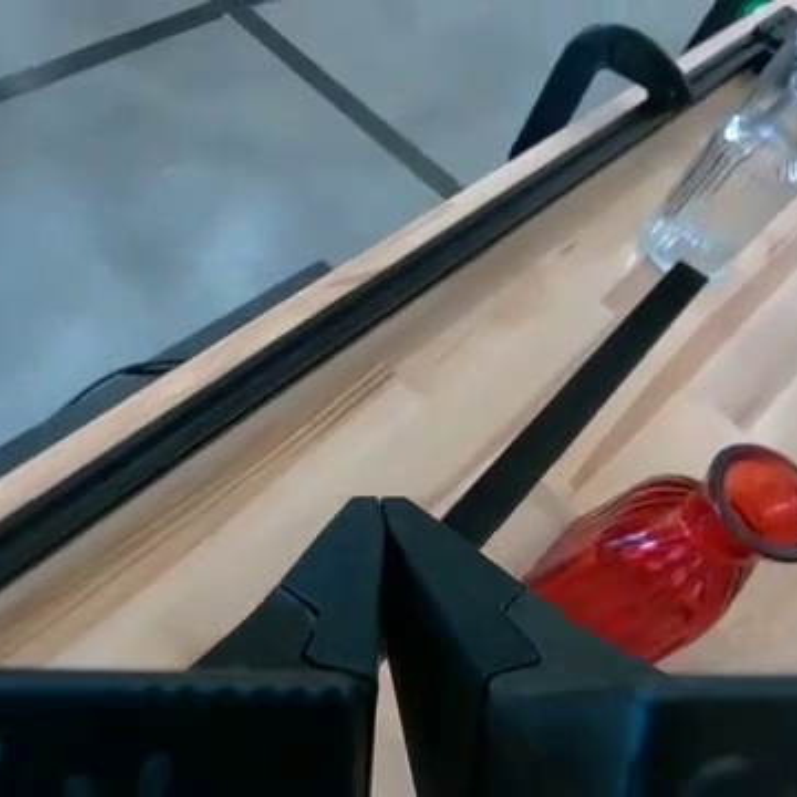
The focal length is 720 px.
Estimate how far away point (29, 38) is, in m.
1.764
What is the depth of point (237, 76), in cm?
181.7
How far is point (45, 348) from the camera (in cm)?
134.2
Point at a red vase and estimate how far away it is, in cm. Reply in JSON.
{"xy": [671, 552], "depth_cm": 22.9}
